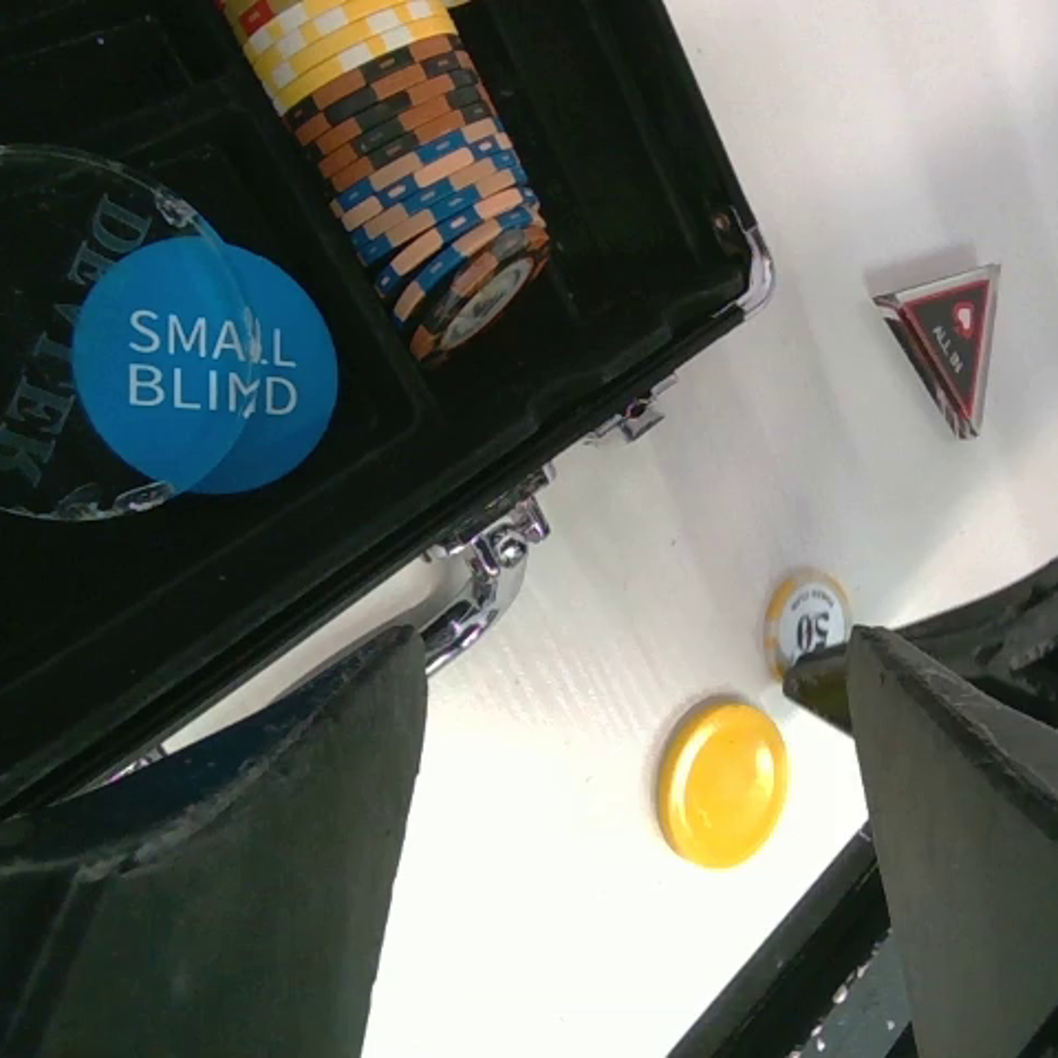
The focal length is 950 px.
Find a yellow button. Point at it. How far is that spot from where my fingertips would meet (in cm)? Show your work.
Where the fingertips would meet: at (636, 645), depth ~ 14.9 cm
Yellow button: at (721, 765), depth ~ 28.4 cm
Ahead = object depth - fingertip depth = 28.4 - 14.9 = 13.5 cm
Right of the fingertips ~ 2.4 cm
Down from the fingertips ~ 5.2 cm
Distance = sqrt(ahead**2 + right**2 + down**2) = sqrt(13.5**2 + 2.4**2 + 5.2**2) = 14.7 cm
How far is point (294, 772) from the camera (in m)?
0.092
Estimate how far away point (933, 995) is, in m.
0.107
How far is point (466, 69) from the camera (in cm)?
18.3
